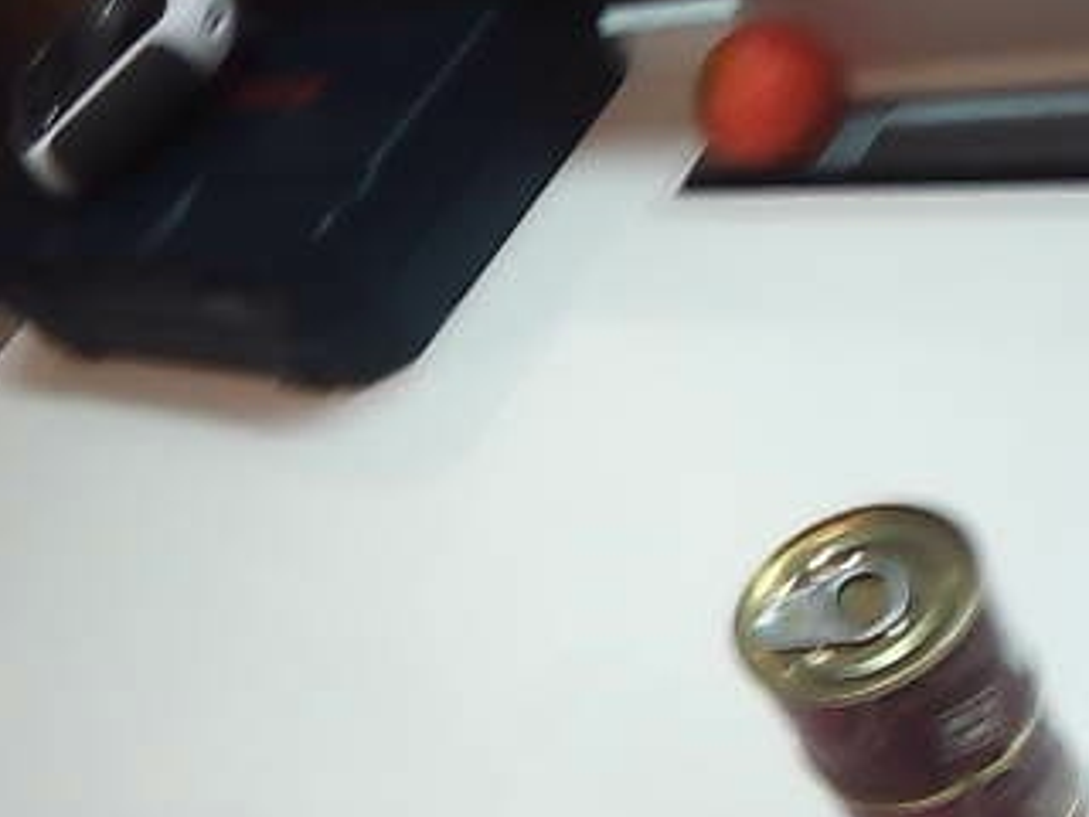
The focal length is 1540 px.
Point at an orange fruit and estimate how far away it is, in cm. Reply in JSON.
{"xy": [770, 79], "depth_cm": 72.2}
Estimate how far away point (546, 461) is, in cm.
69.8
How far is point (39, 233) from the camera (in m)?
0.929
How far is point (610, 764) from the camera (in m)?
0.568
